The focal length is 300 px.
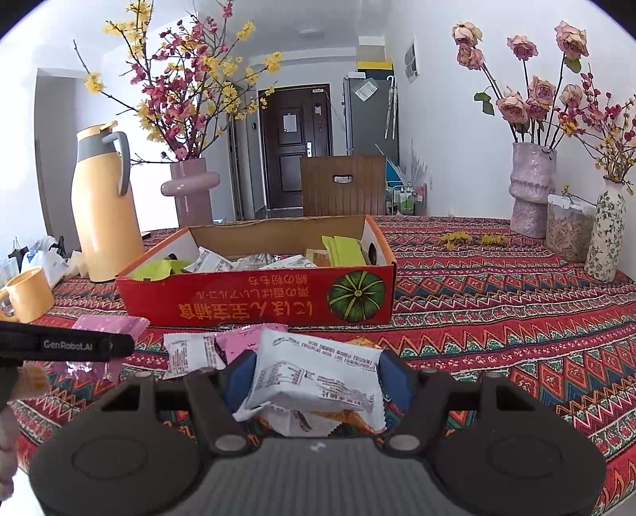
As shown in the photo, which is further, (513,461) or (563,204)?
(563,204)

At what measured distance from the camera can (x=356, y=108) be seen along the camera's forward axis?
2708 mm

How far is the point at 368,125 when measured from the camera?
2779 millimetres

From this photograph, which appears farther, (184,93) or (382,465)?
(184,93)

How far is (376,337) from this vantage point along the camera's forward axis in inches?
11.52

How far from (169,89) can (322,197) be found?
0.918 m

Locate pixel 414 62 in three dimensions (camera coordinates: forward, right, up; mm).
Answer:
(1723, 744, 1753)

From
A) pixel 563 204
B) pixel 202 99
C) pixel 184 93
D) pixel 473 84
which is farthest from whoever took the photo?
pixel 473 84

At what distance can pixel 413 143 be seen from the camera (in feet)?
7.429

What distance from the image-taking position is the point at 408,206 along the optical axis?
1976 mm

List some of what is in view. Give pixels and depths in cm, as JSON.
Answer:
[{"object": "jar", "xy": [569, 226], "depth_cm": 43.4}, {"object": "white snack packet", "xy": [318, 375], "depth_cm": 13.0}]

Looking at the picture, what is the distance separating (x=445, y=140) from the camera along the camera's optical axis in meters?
1.510

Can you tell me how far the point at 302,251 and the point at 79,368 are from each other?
39.9 cm

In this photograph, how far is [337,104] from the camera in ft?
12.842

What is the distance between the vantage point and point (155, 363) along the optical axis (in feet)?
0.863

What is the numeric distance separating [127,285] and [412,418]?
34.3 cm

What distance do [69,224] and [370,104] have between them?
389.3cm

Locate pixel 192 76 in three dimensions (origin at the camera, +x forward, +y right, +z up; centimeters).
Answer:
(48.6, -27.8, 46.4)
